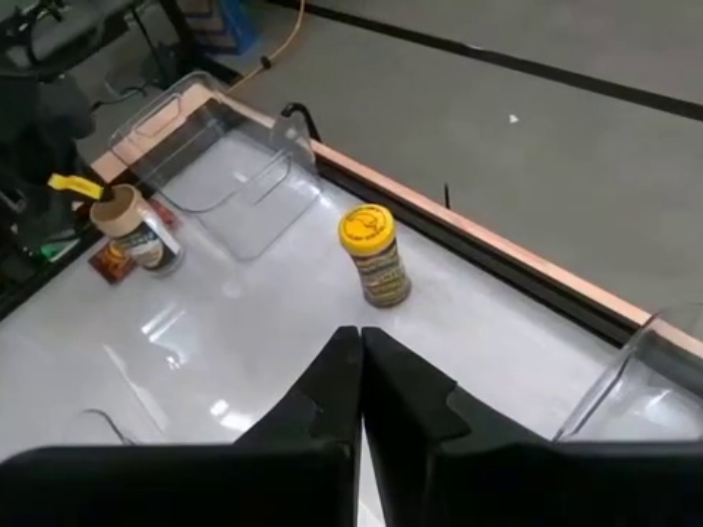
is the point at x=639, y=30 further away than 90 cm from cam
Write 1 for yes and 0 for no.

1

Is the point at x=470, y=129 in excess of 300 cm from the lens? Write 1 for yes and 0 for no.

0

In this picture, how far from the camera is the point at x=634, y=322 (centimeters)?

42

How much farther into the scene does the point at x=630, y=107 lie than the point at x=466, y=401 (centimeters)?

163

Would you say the point at x=527, y=385 sits under 20 cm away from the camera? Write 1 for yes and 0 for no.

0

For this image, determine the depth of the point at x=265, y=59. (Unit: centimeters)

250

Give an estimate of the distance between the point at x=639, y=30 and the point at x=466, y=401. (Unit: centimeters)

233

